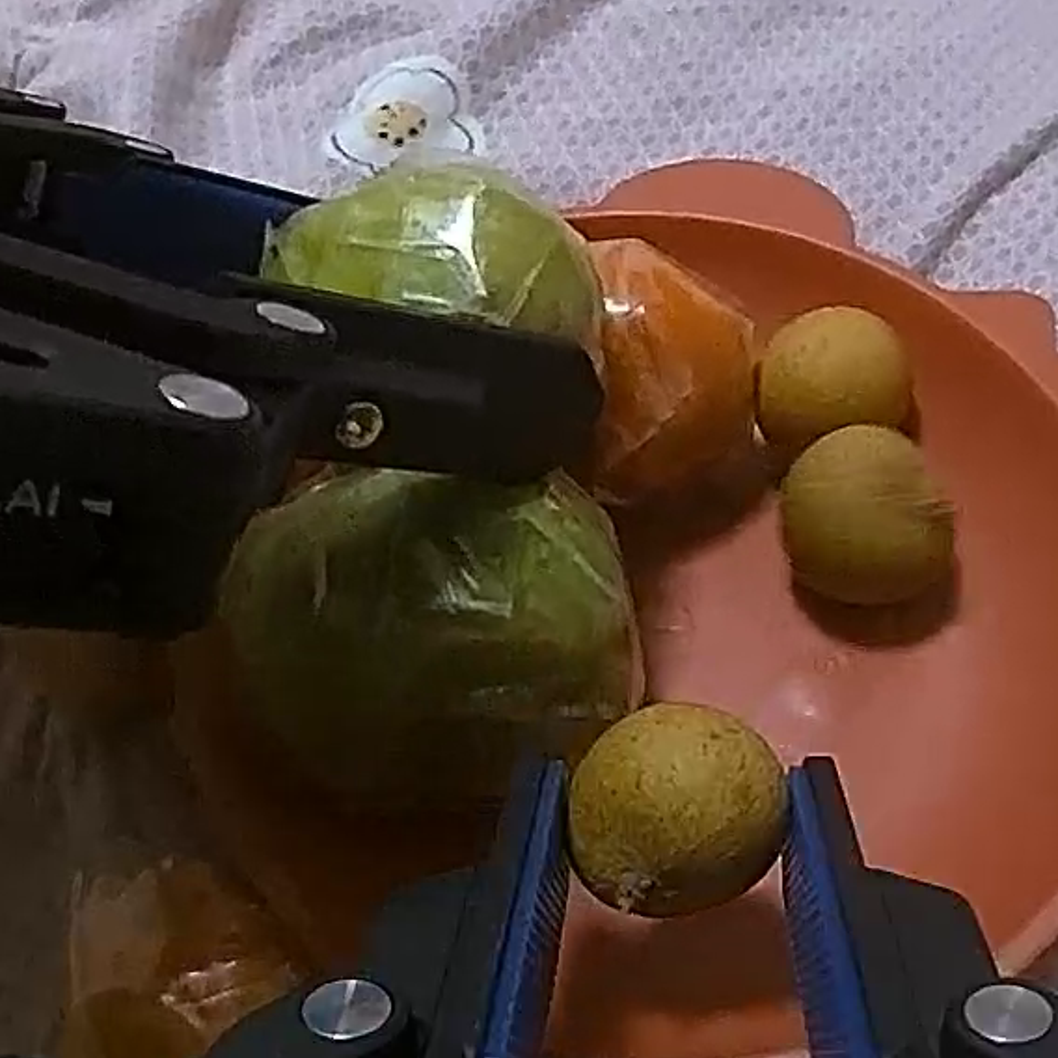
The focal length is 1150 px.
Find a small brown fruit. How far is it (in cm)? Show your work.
Location: (678, 805)
Edges: (566, 806), (782, 817)
Apparent size = sqrt((782 - 566)^2 + (817 - 806)^2) = 216 px
Actual size: about 2.1 cm
Distance from the camera = focal length * actual size / apparent size = 1150 * 2.1 / 216 = 11.2 cm
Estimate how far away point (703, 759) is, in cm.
11.0
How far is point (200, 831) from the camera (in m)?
0.153
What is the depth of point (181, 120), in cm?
22.7
